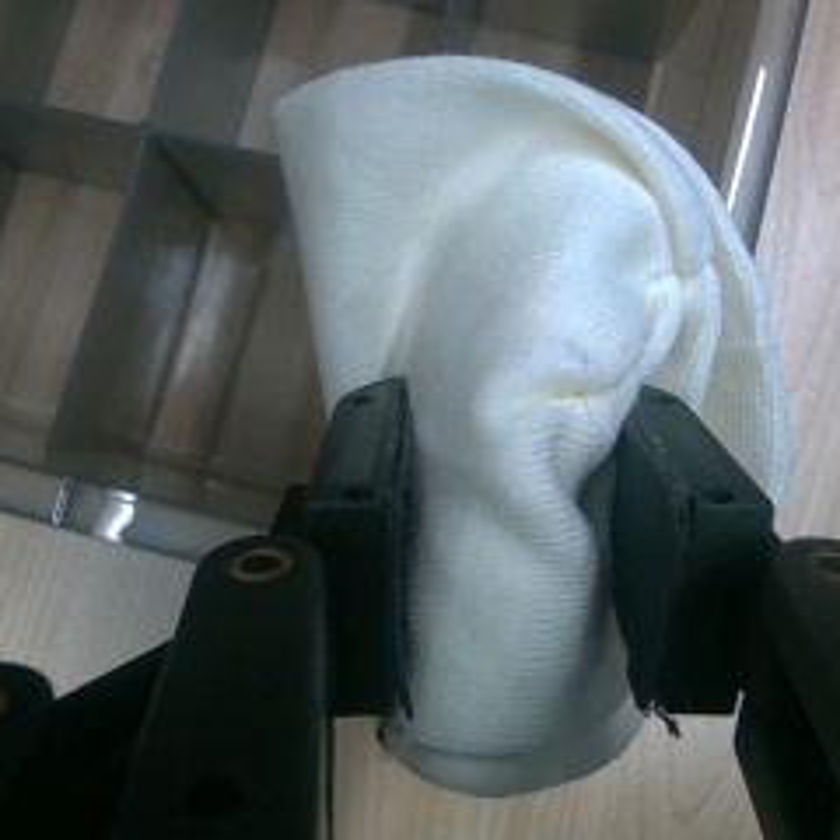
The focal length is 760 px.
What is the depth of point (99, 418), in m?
0.182
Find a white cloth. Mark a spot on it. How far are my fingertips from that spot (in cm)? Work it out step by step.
Where the fingertips would meet: pixel (498, 471), depth ≈ 11.4 cm
White cloth: pixel (533, 278), depth ≈ 9.0 cm
Forward = object depth − fingertip depth = 9.0 − 11.4 = -2.4 cm
Right of the fingertips ≈ 0.2 cm
Down from the fingertips ≈ -2.4 cm
Straight-line distance = √(forward² + right² + down²) = √((-2.4)² + 0.2² + (-2.4)²) = 3.4 cm
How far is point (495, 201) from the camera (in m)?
0.097
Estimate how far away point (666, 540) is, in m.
0.077
